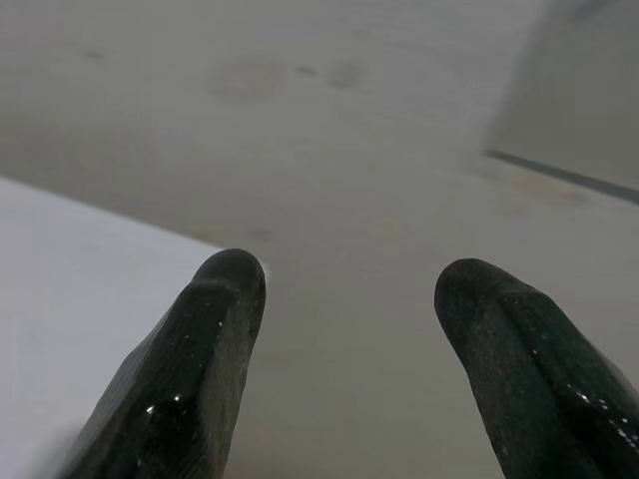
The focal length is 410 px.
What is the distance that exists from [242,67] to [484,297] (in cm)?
44.9

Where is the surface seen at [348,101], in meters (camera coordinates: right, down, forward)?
(0.027, -0.149, 0.441)

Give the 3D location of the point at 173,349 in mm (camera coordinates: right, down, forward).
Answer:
(-23, 17, 61)

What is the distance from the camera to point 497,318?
0.242 ft

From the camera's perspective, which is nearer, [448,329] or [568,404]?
[568,404]

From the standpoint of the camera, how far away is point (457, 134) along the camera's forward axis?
1.376 feet

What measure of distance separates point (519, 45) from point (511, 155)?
10.1cm

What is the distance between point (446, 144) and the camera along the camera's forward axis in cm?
42.7

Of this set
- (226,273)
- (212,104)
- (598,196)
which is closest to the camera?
(226,273)

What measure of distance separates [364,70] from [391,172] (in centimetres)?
11.1

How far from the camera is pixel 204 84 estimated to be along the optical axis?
480 millimetres

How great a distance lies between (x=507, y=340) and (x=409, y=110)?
0.391 m

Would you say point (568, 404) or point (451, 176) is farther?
point (451, 176)

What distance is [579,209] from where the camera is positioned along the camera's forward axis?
410 millimetres

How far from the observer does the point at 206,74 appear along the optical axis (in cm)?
47.4

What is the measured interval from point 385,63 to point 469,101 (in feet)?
0.305

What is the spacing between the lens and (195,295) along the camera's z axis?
0.235 ft

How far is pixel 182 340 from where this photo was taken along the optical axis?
0.205ft

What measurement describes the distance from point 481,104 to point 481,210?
110mm

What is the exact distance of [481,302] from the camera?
8.1 cm

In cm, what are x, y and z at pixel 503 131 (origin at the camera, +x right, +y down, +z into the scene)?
(17.9, -10.7, 40.5)

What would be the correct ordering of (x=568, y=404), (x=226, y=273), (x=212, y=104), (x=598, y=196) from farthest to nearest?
(x=212, y=104) → (x=598, y=196) → (x=226, y=273) → (x=568, y=404)

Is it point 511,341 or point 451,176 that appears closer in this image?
point 511,341
